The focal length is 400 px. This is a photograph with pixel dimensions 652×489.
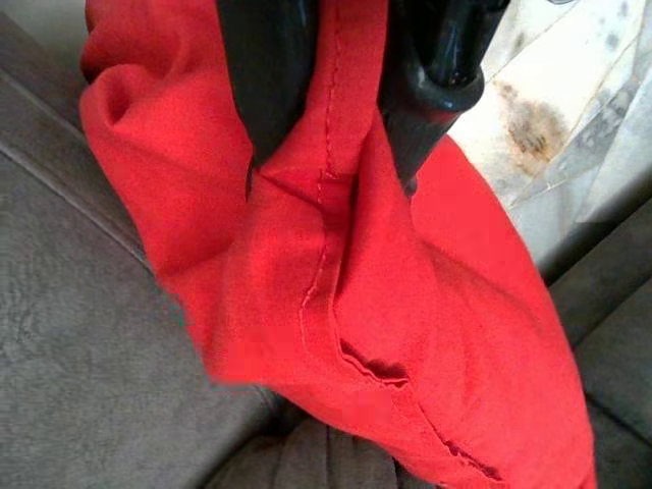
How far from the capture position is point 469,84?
0.06 metres

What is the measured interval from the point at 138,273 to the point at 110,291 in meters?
0.01

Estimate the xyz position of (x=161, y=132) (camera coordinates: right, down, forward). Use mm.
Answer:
(-50, -33, 119)

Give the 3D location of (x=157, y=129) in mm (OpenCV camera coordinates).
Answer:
(-51, -34, 119)

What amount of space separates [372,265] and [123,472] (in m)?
0.18

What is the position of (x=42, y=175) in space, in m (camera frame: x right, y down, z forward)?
(-0.110, -0.026, 0.153)

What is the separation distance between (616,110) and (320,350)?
1049 millimetres

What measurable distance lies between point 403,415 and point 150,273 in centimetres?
13.0

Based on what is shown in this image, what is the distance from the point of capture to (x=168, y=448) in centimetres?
18.5

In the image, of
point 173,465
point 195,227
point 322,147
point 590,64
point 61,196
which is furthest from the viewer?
point 590,64

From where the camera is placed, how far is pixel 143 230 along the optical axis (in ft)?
0.45

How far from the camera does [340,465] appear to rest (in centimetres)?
18.3

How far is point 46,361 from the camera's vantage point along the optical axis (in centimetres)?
14.4

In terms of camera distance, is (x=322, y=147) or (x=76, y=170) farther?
(x=76, y=170)

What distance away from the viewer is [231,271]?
0.209ft

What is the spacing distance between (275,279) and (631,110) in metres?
1.09

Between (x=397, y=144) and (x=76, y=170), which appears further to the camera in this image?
(x=76, y=170)

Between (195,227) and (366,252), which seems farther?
(195,227)

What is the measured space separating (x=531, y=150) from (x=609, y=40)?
23.7 centimetres

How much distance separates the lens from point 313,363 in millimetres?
63

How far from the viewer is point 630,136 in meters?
0.91

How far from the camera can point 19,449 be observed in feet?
0.48

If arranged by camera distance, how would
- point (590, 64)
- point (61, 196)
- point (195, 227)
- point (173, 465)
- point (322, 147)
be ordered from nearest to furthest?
point (322, 147) < point (195, 227) < point (61, 196) < point (173, 465) < point (590, 64)
